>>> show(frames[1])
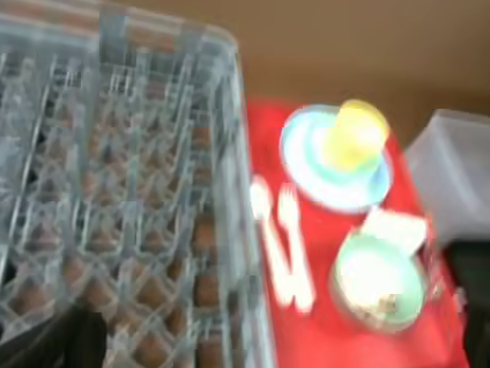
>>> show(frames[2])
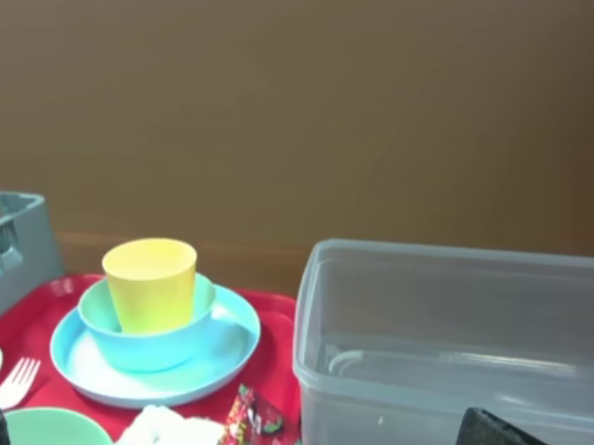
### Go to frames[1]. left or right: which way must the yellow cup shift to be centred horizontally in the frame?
left

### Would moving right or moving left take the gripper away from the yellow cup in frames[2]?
right

